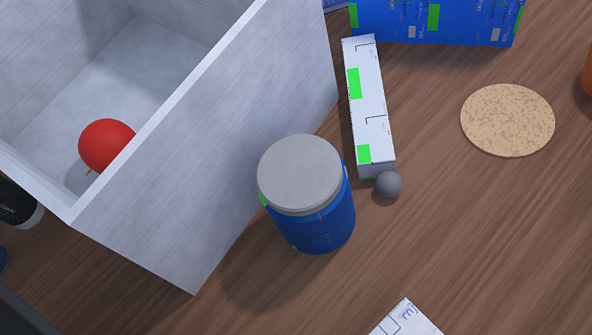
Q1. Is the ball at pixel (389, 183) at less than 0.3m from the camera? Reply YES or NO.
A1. NO

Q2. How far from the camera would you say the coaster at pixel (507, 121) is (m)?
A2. 0.516m

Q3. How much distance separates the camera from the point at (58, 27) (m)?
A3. 0.640m

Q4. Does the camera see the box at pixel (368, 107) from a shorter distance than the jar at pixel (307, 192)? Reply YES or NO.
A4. NO

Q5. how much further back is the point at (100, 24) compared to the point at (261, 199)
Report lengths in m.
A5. 0.274m

